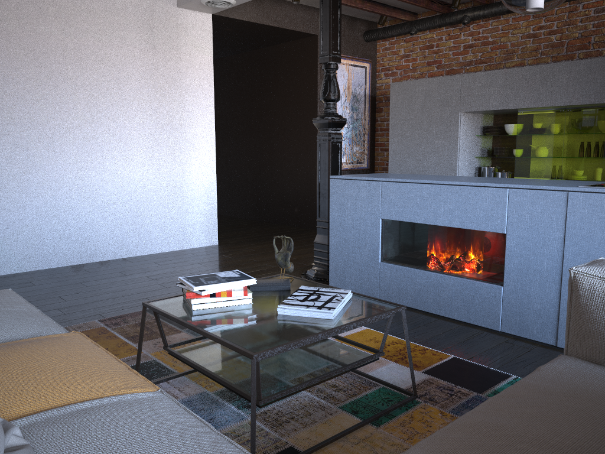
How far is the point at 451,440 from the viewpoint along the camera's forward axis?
1.18m

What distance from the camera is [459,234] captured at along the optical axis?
3095mm

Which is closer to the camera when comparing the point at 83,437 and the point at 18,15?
the point at 83,437

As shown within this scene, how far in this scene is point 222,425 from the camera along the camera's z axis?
1957 millimetres

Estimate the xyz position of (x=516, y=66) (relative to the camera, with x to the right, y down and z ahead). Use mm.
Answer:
(2348, -1796, 5745)

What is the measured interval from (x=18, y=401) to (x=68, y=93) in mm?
3875

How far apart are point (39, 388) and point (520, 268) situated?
237cm

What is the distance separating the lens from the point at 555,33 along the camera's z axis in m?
5.41

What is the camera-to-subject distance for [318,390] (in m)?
2.24

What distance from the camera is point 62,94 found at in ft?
14.9

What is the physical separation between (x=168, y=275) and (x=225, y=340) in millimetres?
2782

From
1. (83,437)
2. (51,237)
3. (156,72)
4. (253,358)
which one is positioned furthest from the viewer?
(156,72)

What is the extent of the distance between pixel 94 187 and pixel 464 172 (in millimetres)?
3783

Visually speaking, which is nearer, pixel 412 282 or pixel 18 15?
pixel 412 282

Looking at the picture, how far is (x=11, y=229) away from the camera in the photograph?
4382 mm

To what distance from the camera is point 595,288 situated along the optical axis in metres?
1.62

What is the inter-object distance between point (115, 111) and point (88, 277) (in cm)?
159

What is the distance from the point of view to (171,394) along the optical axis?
2.20 meters

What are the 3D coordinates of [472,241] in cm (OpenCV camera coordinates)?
(99, 6, 304)

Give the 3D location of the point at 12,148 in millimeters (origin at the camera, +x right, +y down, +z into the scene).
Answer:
(-2390, -674, 4321)

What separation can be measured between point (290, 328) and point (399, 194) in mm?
1770

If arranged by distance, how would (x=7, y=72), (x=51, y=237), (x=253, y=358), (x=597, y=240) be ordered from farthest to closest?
(x=51, y=237) → (x=7, y=72) → (x=597, y=240) → (x=253, y=358)

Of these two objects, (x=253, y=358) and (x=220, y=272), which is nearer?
(x=253, y=358)
